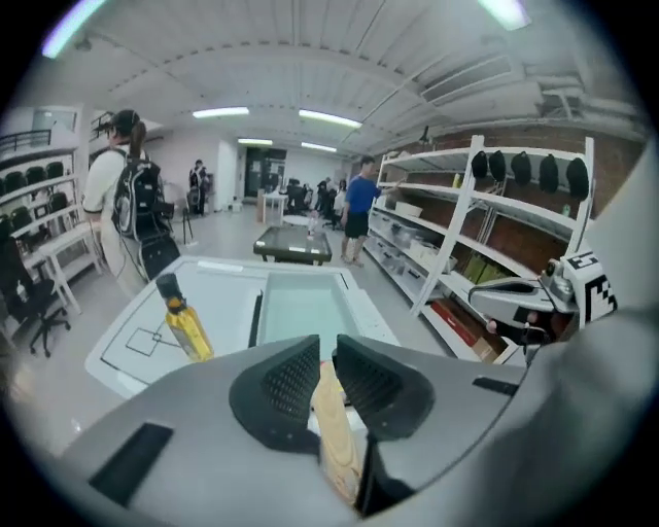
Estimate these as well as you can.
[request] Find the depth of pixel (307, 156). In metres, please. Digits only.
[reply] 5.33
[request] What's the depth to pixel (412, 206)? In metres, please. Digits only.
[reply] 2.02
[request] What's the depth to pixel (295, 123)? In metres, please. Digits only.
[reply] 3.44
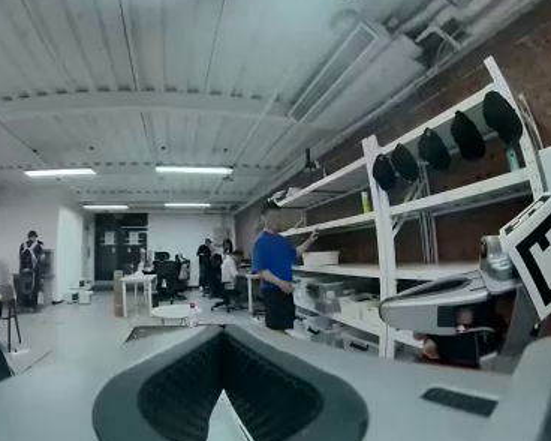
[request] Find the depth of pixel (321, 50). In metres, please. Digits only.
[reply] 1.80
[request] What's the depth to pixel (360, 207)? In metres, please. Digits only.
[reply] 2.68
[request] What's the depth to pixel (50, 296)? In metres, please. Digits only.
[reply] 3.23
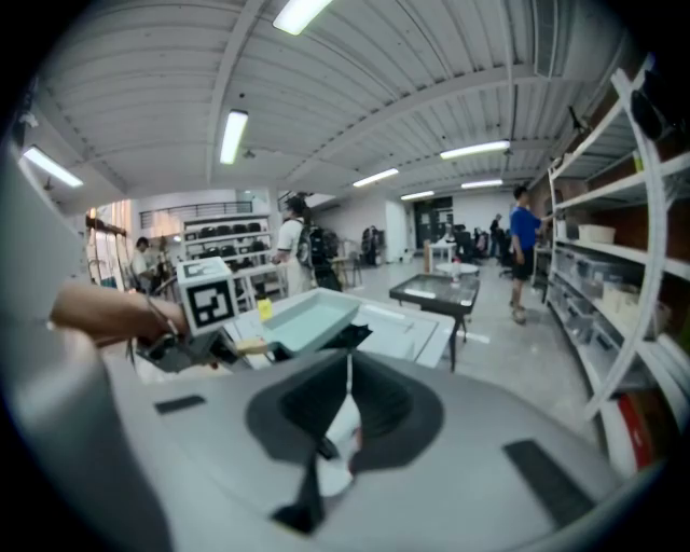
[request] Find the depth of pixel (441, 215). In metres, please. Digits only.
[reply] 5.23
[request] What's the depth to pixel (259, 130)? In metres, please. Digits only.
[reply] 1.82
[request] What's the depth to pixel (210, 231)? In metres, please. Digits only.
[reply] 2.64
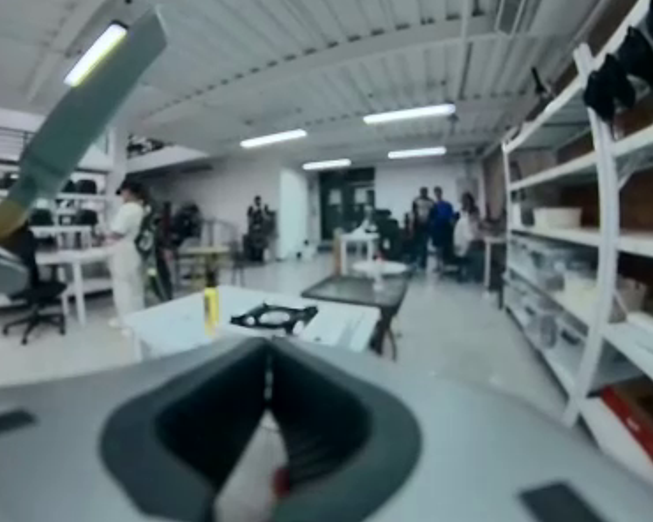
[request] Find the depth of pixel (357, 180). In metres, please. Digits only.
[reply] 5.55
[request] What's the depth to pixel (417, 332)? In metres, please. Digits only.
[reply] 2.75
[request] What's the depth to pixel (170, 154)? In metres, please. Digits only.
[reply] 4.65
